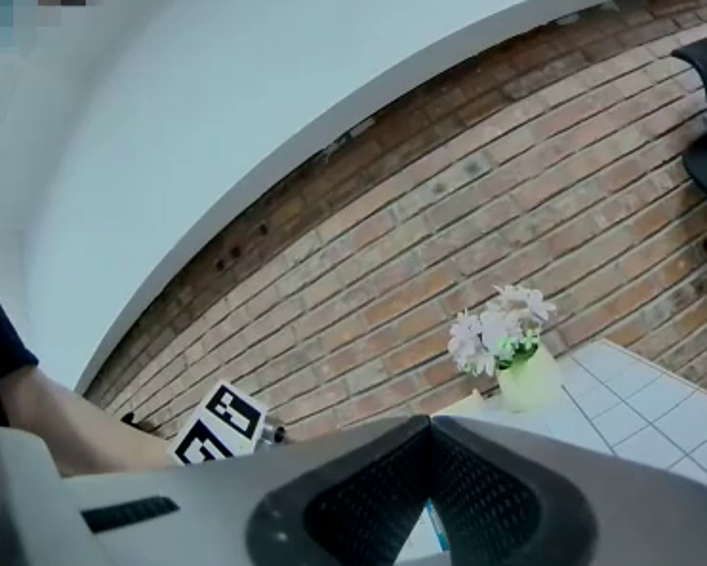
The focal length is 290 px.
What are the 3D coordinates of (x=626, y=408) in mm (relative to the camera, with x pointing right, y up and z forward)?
(317, -158, 231)

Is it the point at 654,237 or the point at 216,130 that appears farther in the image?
the point at 216,130

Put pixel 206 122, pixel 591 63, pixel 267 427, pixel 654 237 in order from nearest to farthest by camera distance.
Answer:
pixel 267 427, pixel 654 237, pixel 591 63, pixel 206 122

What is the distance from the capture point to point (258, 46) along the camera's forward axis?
63.6cm

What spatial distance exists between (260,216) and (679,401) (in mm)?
938

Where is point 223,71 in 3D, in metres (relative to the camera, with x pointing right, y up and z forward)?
(-0.377, 0.558, 0.677)

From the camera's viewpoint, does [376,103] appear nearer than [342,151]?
Yes

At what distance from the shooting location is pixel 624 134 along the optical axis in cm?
41.0

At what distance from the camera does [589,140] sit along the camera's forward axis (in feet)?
1.472

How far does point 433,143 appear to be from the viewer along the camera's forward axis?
0.603 metres

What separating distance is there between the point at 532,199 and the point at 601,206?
0.153 meters

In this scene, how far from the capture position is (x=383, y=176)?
2.149 ft

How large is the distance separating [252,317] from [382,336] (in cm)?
39.2

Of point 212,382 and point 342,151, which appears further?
point 212,382

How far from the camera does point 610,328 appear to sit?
0.439m

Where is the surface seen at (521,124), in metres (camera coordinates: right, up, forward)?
(0.354, 0.358, 0.515)

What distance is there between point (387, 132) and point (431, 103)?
126 mm

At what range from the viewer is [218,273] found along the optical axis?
0.891 m

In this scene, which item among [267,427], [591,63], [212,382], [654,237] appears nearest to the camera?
[267,427]

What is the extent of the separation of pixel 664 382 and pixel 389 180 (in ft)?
2.101

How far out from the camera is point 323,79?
1.847 ft

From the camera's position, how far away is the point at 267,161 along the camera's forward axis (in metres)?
0.637

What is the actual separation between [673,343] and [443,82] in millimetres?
814
